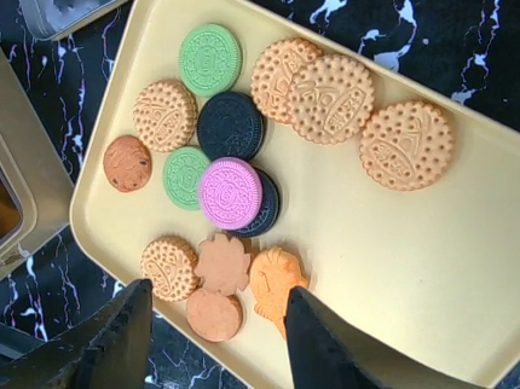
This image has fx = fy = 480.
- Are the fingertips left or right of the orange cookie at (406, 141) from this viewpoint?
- Left.
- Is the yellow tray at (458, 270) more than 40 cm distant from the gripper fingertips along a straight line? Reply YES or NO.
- NO.
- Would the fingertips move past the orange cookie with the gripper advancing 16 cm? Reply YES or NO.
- YES.
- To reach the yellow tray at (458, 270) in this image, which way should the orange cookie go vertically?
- Down.
